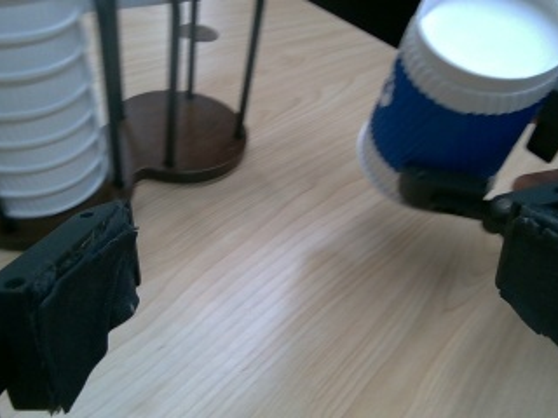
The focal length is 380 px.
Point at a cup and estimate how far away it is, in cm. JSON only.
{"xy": [468, 96], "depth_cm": 15.3}
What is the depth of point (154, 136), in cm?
28.0
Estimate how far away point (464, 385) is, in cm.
20.8
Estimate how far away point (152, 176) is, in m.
0.26
